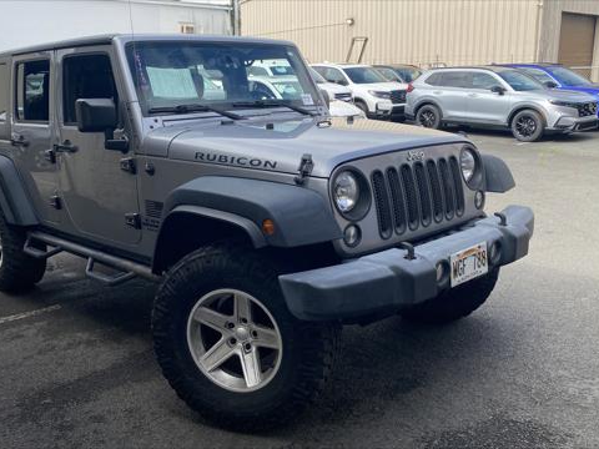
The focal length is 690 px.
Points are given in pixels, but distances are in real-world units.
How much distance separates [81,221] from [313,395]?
2241mm

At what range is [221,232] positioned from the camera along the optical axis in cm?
365

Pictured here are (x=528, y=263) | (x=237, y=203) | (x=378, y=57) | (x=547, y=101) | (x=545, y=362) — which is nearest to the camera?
(x=237, y=203)

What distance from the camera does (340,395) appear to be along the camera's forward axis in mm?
3830

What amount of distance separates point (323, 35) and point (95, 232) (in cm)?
2656

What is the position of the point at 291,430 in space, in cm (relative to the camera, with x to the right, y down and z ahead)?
(-4, 103, 347)

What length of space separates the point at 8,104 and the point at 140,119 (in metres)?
1.89

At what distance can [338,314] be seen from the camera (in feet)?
9.82

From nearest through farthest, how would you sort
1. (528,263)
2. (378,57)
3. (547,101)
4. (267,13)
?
(528,263) → (547,101) → (378,57) → (267,13)

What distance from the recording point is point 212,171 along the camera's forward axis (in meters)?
3.62

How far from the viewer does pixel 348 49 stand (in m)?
28.6

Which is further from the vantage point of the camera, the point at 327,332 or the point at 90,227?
the point at 90,227

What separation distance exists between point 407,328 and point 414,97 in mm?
13545

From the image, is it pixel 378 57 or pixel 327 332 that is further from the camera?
pixel 378 57

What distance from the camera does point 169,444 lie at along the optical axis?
335cm

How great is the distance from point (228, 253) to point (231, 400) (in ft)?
2.43

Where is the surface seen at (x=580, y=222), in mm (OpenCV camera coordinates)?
(3218, -21, 8050)

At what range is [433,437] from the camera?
3410 millimetres

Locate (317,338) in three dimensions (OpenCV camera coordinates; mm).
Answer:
(84, 531, 3226)

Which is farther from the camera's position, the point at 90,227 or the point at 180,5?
the point at 180,5

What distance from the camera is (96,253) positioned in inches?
178

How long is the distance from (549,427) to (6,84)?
14.8 feet

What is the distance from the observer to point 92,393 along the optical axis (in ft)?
12.8
